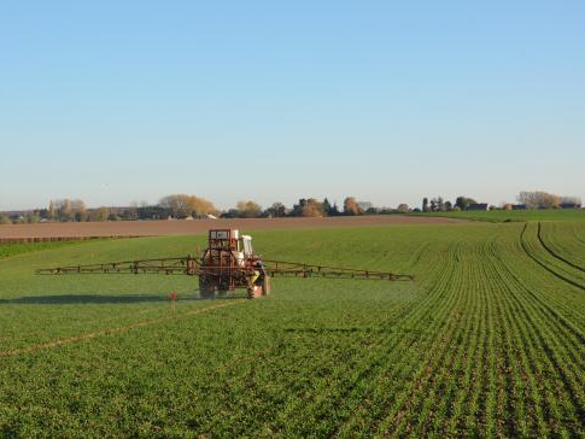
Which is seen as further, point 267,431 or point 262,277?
point 262,277

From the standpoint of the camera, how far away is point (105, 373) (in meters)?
16.0

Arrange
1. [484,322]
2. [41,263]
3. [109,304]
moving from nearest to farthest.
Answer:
[484,322] < [109,304] < [41,263]

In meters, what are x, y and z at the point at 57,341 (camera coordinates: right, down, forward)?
(-6.84, 3.57, 20.15)

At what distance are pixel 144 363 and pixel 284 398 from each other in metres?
4.71

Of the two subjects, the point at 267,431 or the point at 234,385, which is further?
the point at 234,385

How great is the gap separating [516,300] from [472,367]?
15.1m

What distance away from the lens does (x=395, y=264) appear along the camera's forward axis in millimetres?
51251

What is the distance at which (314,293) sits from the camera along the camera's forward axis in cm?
3371

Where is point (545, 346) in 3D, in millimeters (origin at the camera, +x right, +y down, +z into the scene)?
(6973, 3510, 19727)

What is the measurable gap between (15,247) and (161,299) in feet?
151

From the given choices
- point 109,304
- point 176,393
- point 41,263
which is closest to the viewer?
point 176,393

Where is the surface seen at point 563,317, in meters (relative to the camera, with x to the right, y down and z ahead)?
(9.63, 3.50, 25.47)

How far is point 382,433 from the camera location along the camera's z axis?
11748 millimetres

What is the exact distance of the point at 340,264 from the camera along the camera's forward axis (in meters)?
52.3

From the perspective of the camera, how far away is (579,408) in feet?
44.2

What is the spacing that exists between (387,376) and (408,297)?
16.3m

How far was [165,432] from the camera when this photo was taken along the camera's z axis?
11.7m

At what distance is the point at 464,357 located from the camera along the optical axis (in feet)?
58.9

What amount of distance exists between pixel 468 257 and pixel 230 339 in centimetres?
4035

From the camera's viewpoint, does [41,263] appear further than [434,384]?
Yes

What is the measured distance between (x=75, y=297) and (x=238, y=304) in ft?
27.5

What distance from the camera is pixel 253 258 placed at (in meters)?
31.1
